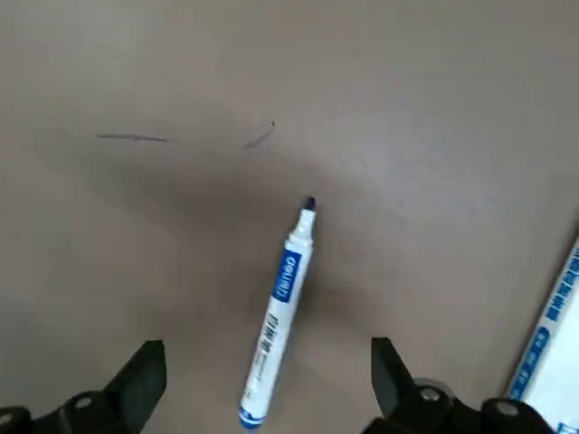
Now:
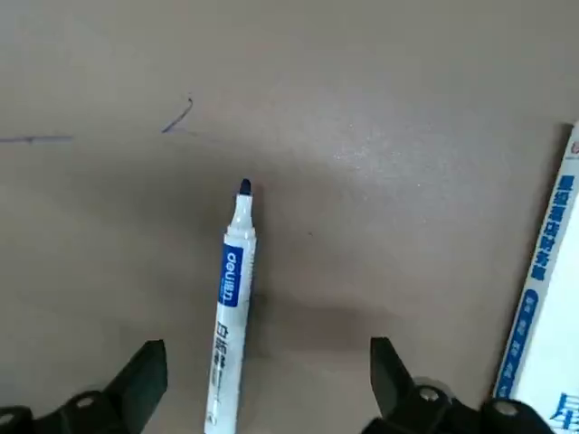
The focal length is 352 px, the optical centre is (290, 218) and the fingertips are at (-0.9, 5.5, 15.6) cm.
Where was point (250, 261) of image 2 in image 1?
[305, 266]
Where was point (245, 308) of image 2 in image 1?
[295, 305]
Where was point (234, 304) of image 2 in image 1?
[287, 300]
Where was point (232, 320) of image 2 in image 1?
[282, 314]
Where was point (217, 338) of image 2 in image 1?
[266, 327]
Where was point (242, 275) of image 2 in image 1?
[297, 277]
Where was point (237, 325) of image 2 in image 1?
[286, 319]
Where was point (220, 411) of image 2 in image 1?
[259, 389]
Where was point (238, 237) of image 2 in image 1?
[298, 244]
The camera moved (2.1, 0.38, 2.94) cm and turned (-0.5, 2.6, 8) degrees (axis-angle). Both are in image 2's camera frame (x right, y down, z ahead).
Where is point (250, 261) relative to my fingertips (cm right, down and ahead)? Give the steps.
Same point in image 1: (305, 266)
Lens distortion: small
Corrected for the turn = (305, 266) rotated by (0.5, -2.6, -8) degrees = (295, 261)
Parallax in x = 295 - 250 = 45 px
Pixels from centre = 295 - 290 = 5 px
Depth = (focal length × move right - pixels from centre × move ahead) / parallax = (352 × 2.1 - 5 × 2.94) / 45 = (739.2 - 14.7) / 45 = 724.5 / 45 = 16.1 cm
Right of the camera = (x - centre x) × depth / focal length = (250 - 290) × 16.1 / 352 = -1.8 cm
Down from the camera = (y - centre y) × depth / focal length = (261 - 218) × 16.1 / 352 = 2.0 cm
From the fingertips = (right, down, depth) - fingertips = (-1.8, 2.0, 16.1) - (-0.9, 5.5, 15.6) = (-0.9, -3.5, 0.5) cm
Would the fingertips close on that exact spot? no
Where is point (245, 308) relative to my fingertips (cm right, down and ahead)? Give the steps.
Same point in image 1: (295, 305)
Lens distortion: small
Corrected for the turn = (295, 305) rotated by (0.5, -2.6, -8) degrees = (291, 301)
Parallax in x = 291 - 245 = 46 px
Pixels from centre = 291 - 290 = 1 px
Depth = (focal length × move right - pixels from centre × move ahead) / parallax = (352 × 2.1 - 1 × 2.94) / 46 = (739.2 - 2.94) / 46 = 736.26 / 46 = 16.0 cm
Right of the camera = (x - centre x) × depth / focal length = (245 - 290) × 16.0 / 352 = -2.0 cm
Down from the camera = (y - centre y) × depth / focal length = (308 - 218) × 16.0 / 352 = 4.1 cm
From the fingertips = (right, down, depth) - fingertips = (-2.0, 4.1, 16.0) - (-0.9, 5.5, 15.6) = (-1.1, -1.4, 0.4) cm
Would the fingertips close on that exact spot? maybe
